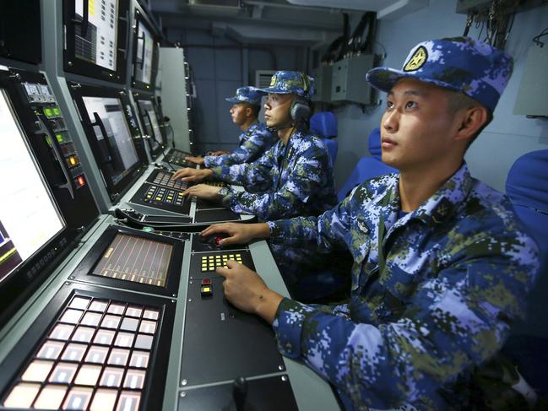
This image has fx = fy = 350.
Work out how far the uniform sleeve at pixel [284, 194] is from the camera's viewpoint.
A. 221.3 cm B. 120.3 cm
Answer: B.
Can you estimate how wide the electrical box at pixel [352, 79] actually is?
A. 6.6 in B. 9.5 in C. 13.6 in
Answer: C.
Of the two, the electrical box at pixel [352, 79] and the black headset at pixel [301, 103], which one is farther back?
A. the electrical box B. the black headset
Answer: A.
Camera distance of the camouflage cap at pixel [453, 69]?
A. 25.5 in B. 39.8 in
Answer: A.
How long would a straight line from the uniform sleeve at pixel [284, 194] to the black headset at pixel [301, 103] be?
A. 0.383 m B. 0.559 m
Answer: A.
